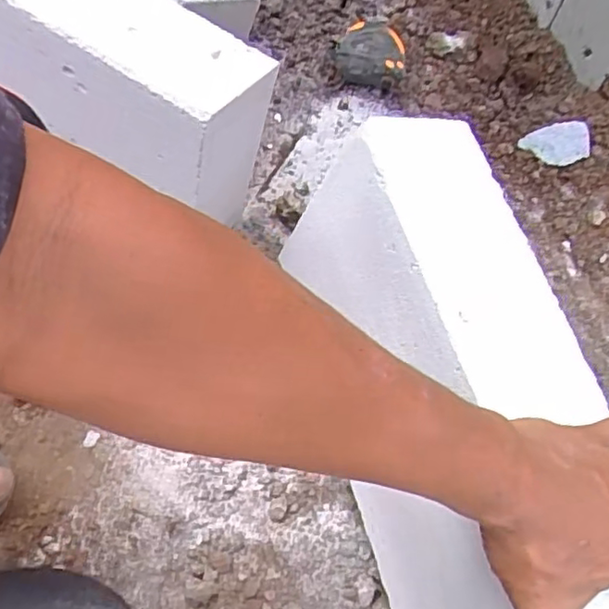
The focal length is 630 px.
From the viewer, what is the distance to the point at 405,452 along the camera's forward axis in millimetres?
258

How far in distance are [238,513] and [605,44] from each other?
634 millimetres

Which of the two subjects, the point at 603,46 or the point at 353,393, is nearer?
the point at 353,393

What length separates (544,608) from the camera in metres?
0.311

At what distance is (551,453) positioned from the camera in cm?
32.5

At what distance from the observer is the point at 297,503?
21.98 inches

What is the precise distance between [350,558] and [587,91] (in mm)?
589

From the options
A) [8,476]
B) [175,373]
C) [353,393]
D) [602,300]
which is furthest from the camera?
[602,300]

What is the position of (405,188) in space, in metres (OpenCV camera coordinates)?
(0.069, -0.079, 0.430)

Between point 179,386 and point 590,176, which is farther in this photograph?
point 590,176

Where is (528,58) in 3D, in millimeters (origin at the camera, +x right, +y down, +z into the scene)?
(267, -293, 750)

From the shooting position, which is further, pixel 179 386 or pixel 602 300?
pixel 602 300

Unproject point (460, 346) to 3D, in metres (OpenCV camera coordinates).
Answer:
(0.097, 0.026, 0.390)

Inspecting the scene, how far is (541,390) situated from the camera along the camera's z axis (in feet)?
1.316

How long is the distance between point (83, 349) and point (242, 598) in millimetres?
403

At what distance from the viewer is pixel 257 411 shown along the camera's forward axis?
0.739 feet

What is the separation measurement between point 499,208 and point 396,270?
0.093 metres

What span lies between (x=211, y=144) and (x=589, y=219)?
0.424 m

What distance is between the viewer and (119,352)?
0.199 meters

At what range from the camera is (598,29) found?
2.308 ft

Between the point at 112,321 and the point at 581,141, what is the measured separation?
643 millimetres

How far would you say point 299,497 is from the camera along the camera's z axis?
560 mm

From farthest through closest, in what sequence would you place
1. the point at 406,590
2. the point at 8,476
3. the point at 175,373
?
the point at 8,476 → the point at 406,590 → the point at 175,373
